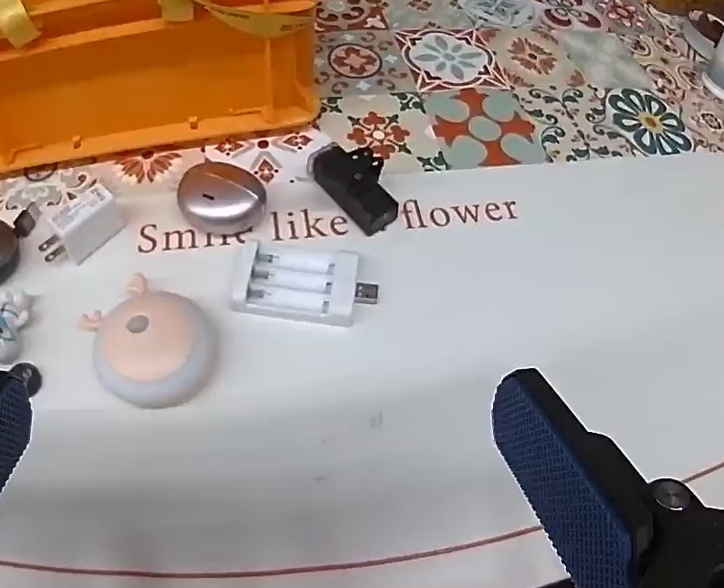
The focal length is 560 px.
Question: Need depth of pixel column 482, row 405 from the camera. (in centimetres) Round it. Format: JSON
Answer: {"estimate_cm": 33}

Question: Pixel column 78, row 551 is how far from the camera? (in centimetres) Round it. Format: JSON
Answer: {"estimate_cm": 26}

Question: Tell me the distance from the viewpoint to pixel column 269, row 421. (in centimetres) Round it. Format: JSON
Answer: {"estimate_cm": 31}

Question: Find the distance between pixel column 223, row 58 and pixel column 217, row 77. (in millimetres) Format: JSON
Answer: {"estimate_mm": 17}

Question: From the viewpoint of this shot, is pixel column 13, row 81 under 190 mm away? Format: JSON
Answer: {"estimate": false}

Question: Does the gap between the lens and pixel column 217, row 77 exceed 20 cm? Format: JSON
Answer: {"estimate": true}

